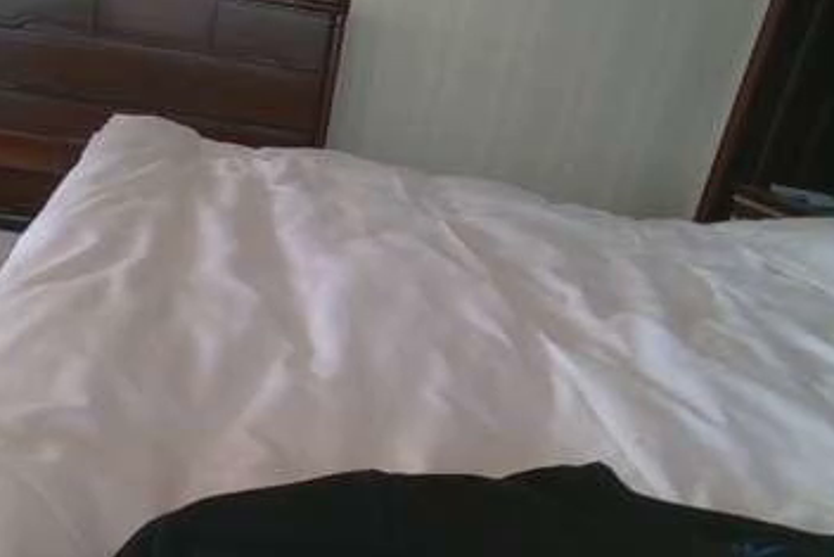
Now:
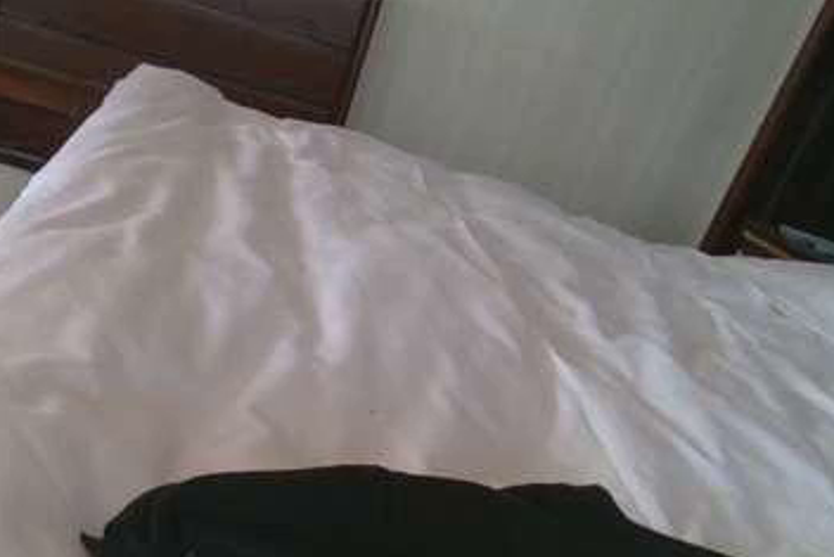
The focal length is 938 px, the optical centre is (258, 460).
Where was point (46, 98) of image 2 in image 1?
[28, 160]
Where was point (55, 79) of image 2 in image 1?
[36, 141]
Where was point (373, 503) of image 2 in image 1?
[373, 506]
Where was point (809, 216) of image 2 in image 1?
[799, 172]
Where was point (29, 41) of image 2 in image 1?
[8, 107]
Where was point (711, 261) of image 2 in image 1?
[702, 230]
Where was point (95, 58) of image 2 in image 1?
[73, 115]
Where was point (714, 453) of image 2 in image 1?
[717, 417]
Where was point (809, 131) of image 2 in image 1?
[788, 88]
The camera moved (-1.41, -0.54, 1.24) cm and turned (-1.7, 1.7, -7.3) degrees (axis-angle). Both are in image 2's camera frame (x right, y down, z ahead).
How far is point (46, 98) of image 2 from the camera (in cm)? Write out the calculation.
Same point in image 1: (28, 160)
Lens distortion: small
Without the rotation = (28, 160) rotated by (1.7, -1.7, 7.3) degrees = (38, 98)
Parallax in x = 38 - 46 = -8 px, too small to triangulate
Depth ≈ 149.0 cm
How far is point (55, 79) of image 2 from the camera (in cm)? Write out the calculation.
Same point in image 1: (36, 141)
Lens distortion: small
Without the rotation = (36, 141) rotated by (1.7, -1.7, 7.3) degrees = (49, 79)
Parallax in x = 49 - 55 = -6 px, too small to triangulate
Depth ≈ 150.1 cm
